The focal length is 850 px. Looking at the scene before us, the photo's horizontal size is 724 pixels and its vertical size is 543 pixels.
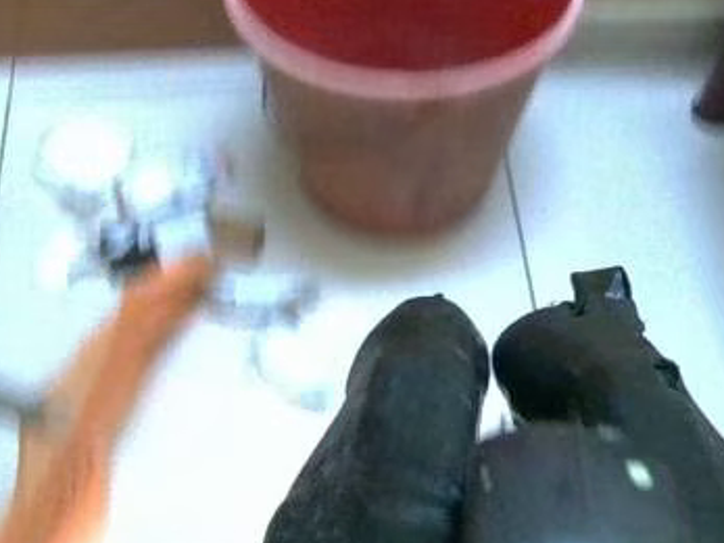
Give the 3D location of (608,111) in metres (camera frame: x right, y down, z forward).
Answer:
(0.294, -0.190, 0.987)

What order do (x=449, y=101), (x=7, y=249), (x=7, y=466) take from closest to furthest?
(x=449, y=101)
(x=7, y=466)
(x=7, y=249)

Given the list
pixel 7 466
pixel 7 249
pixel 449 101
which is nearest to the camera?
pixel 449 101

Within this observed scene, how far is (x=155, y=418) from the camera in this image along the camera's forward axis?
83.0cm

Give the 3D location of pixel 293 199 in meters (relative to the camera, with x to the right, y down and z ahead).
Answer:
(-0.071, -0.079, 0.941)

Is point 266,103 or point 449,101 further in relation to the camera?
point 266,103

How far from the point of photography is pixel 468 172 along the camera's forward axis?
0.82 m

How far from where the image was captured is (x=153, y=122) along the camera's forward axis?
3.247 feet

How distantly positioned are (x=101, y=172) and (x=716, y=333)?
67.2 centimetres

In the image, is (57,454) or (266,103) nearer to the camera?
(57,454)

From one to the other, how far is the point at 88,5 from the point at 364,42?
11.85 inches

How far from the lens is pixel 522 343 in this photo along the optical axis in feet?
0.29

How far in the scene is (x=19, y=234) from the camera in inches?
36.56

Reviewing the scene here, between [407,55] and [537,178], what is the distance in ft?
0.66

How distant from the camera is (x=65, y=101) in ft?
3.30

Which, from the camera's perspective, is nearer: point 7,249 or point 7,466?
point 7,466

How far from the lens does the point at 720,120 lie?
3.148 feet

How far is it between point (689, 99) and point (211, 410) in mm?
652

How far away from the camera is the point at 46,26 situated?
97.5 cm

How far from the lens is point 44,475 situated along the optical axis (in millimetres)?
787

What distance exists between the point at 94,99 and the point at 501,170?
0.47m

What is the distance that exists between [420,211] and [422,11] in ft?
0.72

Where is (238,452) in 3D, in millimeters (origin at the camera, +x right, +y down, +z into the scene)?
(-112, 169, 811)
